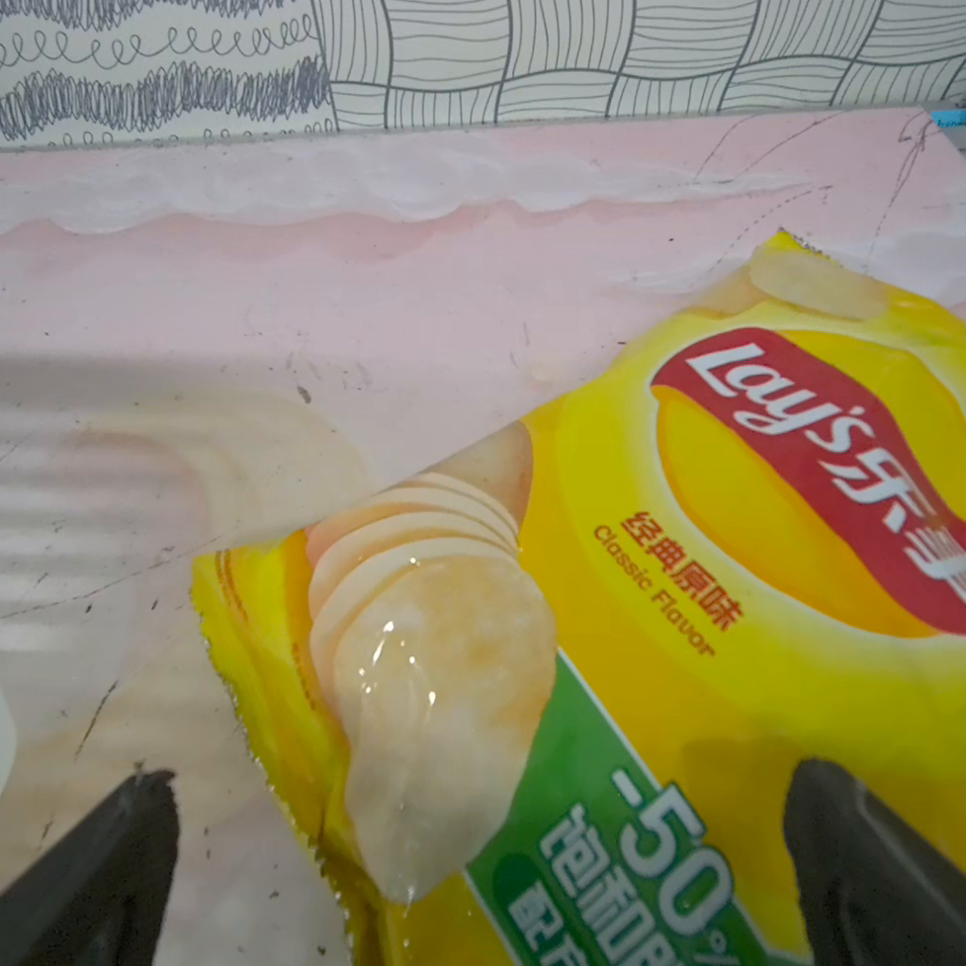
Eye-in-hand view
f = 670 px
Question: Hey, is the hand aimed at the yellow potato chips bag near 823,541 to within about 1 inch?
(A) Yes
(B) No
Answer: B

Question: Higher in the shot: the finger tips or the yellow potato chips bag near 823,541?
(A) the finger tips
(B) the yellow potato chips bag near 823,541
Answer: B

